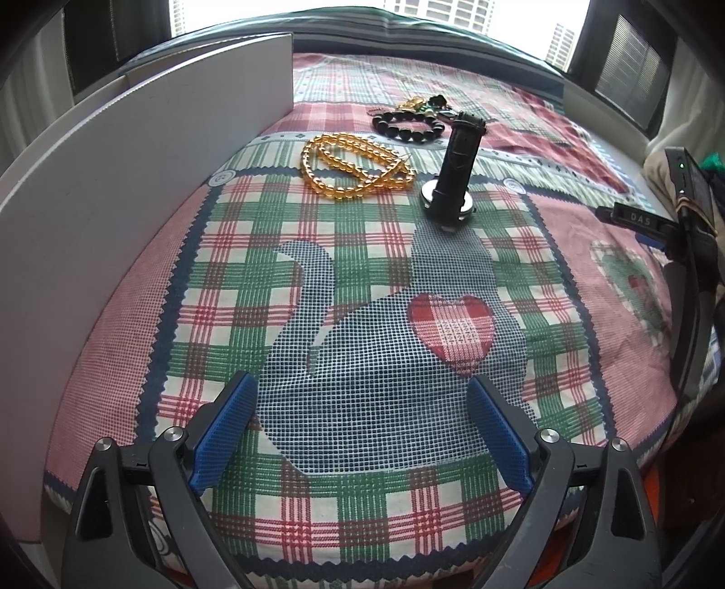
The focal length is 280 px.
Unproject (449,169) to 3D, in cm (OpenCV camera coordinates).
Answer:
(5.2, -7.6, 14.3)

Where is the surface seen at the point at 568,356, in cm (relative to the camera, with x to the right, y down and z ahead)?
(11.8, 3.2, 12.4)

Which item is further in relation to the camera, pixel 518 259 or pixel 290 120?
pixel 290 120

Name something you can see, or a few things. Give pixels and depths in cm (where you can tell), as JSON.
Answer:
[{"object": "yellow bead necklace", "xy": [355, 165]}, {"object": "plaid cloth", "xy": [362, 317], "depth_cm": 12.9}, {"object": "black-strap watch", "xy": [455, 174], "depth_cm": 14.3}, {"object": "white box wall", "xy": [149, 167], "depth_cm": 12.0}, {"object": "dark bead bracelet", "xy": [410, 126]}]

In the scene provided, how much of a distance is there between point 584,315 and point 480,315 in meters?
0.084

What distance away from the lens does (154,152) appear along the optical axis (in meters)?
0.118

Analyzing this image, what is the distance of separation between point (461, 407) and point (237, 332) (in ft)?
0.345

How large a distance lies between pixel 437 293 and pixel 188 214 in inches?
6.54

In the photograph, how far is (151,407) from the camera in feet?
0.301

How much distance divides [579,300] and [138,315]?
0.267 meters

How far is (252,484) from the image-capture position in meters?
0.082

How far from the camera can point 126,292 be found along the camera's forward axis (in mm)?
123

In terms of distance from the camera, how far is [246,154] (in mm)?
198

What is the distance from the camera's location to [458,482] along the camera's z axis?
9.0 cm

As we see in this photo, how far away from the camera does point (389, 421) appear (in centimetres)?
10.2

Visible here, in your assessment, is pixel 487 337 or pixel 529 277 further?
pixel 529 277

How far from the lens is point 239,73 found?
0.151 meters

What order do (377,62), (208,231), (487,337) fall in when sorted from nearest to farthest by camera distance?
1. (487,337)
2. (208,231)
3. (377,62)
